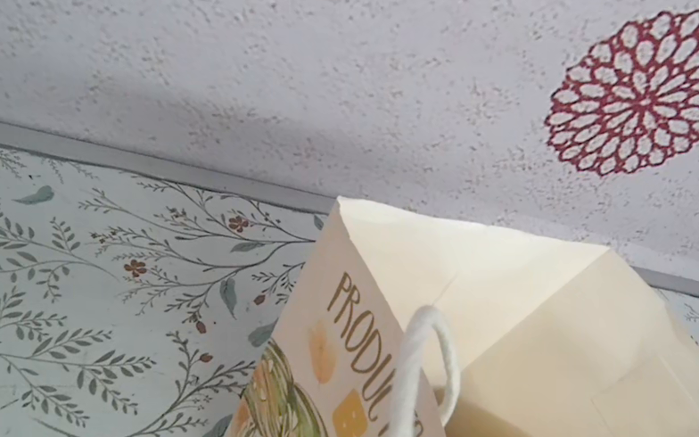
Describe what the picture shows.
An open cream paper bag with a white cord handle and printed artwork stands on a surface patterned with leafy sprigs, beside a pale textured surface with a dark red floral motif.
How far away from the viewer does the point at <565, 169> sit? Answer in mm. Format: JSON
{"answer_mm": 589}
Tell me the distance from the viewpoint to the point at <526, 219>. Answer in mm. Format: JSON
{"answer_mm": 641}
Are the camera and the tall cream paper bag at pixel <559, 322> less than 110 millimeters apart? Format: JSON
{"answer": false}
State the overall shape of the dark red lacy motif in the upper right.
It is a round, flower-like shape.
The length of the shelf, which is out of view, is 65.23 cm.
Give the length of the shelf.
The shelf is 65.23 cm long.
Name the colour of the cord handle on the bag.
White
I want to know how far the point at <1, 426> is from the camera. Answer in mm. Format: JSON
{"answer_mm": 362}
